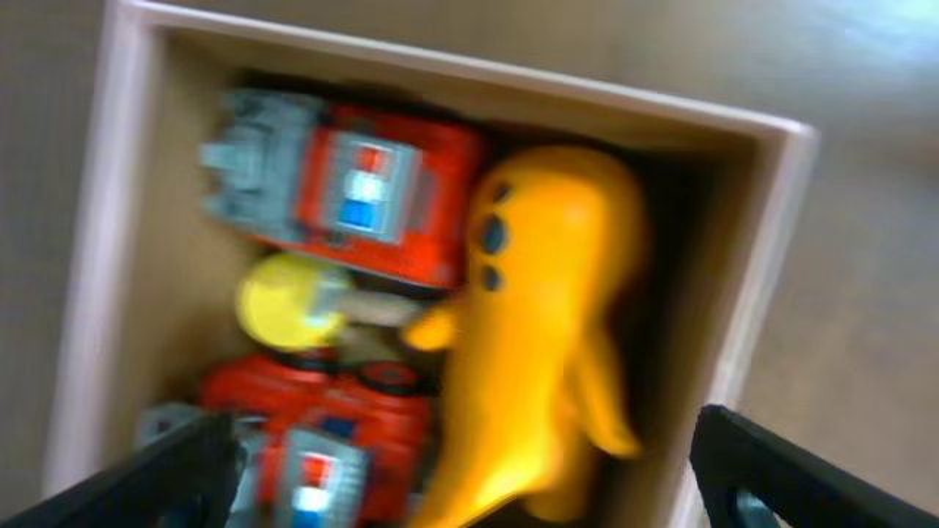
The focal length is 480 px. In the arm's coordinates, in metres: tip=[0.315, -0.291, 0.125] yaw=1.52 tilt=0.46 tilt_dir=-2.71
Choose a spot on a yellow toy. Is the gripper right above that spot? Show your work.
Yellow toy: at (533, 386)
Where the gripper would land: (512, 355)
Offset right in the image ≈ 0.007 m
Offset up in the image ≈ -0.010 m
Image right, in the arm's axes = (cos(yaw), sin(yaw)) = (cos(1.52), sin(1.52)) = (0.051, 0.999)
Image up, in the arm's axes = (-sin(yaw), cos(yaw)) = (-0.999, 0.051)
Move = offset right · image right + offset up · image up = 0.007 · (0.051, 0.999) + (-0.010) · (-0.999, 0.051) = (0.010, 0.006) m
Target = tip + move = (0.315, -0.291) + (0.010, 0.006) = (0.325, -0.285) m
Distance to move = √(0.010² + 0.006²) = 0.012 m
Lined up (within 0.02 m)? 0.012 < 0.02, so yes
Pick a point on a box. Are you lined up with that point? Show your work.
Box: at (728, 220)
Where the gripper would land: (512, 355)
Offset right in the image ≈ 0.064 m
Offset up in the image ≈ 0.045 m
Image right, in the arm's axes = (cos(yaw), sin(yaw)) = (cos(1.52), sin(1.52)) = (0.051, 0.999)
Image up, in the arm's axes = (-sin(yaw), cos(yaw)) = (-0.999, 0.051)
Move = offset right · image right + offset up · image up = 0.064 · (0.051, 0.999) + 0.045 · (-0.999, 0.051) = (-0.042, 0.066) m
Target = tip + move = (0.315, -0.291) + (-0.042, 0.066) = (0.273, -0.225) m
Distance to move = √((-0.042)² + 0.066²) = 0.078 m
Lined up (within 0.02 m)? 0.078 ≥ 0.02, so no
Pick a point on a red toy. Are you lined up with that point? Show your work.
Red toy: at (392, 162)
Where the gripper would land: (512, 355)
Offset right in the image ≈ -0.040 m
Offset up in the image ≈ 0.064 m
Image right, in the arm's axes = (cos(yaw), sin(yaw)) = (cos(1.52), sin(1.52)) = (0.051, 0.999)
Image up, in the arm's axes = (-sin(yaw), cos(yaw)) = (-0.999, 0.051)
Move = offset right · image right + offset up · image up = -0.040 · (0.051, 0.999) + 0.064 · (-0.999, 0.051) = (-0.066, -0.037) m
Target = tip + move = (0.315, -0.291) + (-0.066, -0.037) = (0.249, -0.328) m
Distance to move = √((-0.066)² + (-0.037)²) = 0.076 m
Lined up (within 0.02 m)? 0.076 ≥ 0.02, so no
